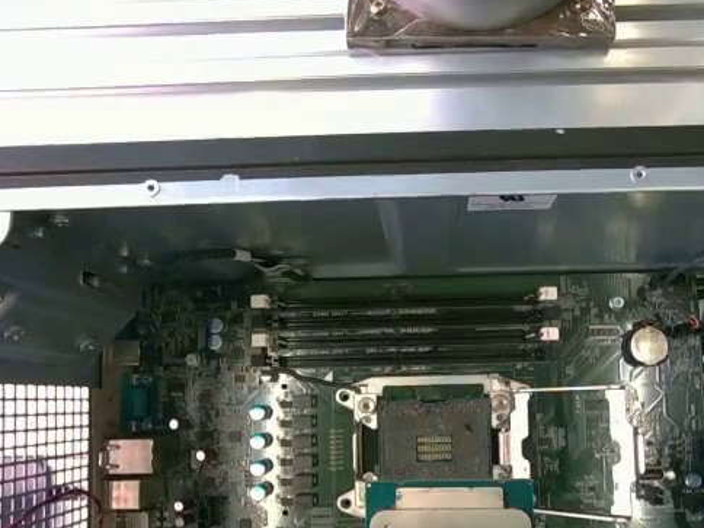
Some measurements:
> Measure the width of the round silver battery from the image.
~2.2 centimeters
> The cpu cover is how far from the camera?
~30.3 centimeters
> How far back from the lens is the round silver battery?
~30.0 centimeters
